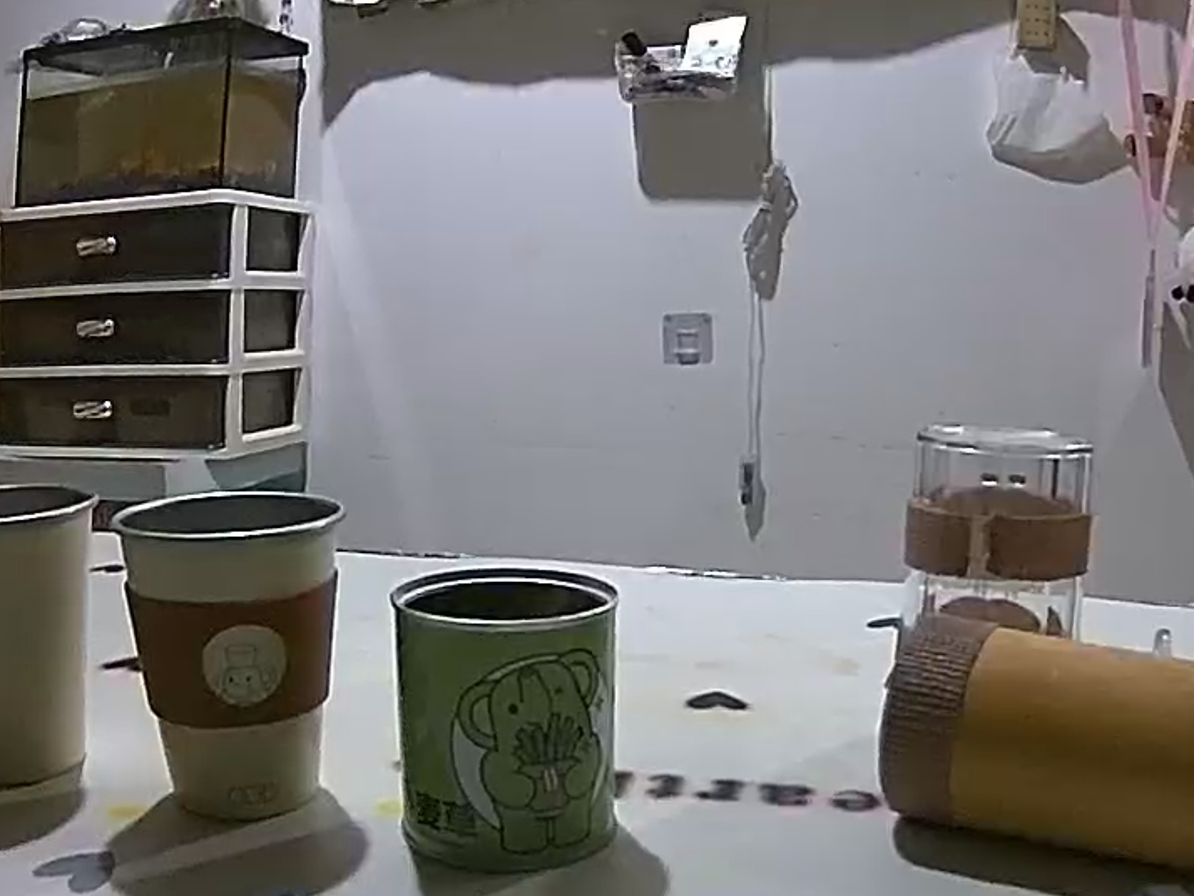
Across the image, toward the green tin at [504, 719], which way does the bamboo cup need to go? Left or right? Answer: Left
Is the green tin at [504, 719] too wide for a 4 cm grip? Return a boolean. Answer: True
